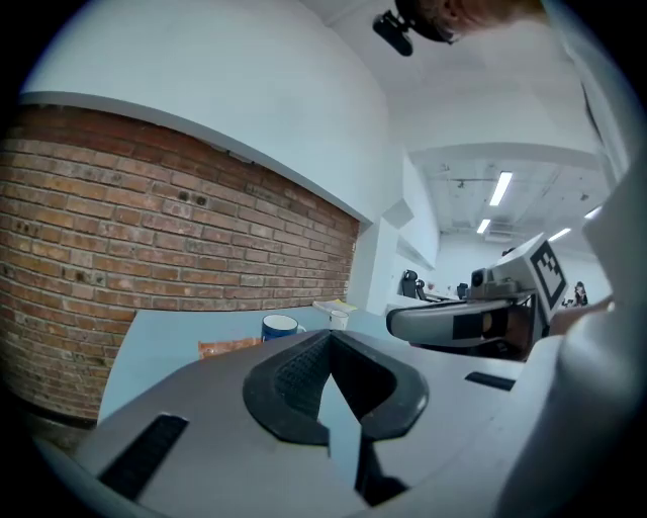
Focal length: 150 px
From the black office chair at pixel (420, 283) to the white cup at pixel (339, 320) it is 262.2 cm.
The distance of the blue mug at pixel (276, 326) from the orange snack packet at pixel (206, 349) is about 16.4 cm.
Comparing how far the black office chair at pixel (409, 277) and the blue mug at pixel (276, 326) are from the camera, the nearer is the blue mug.
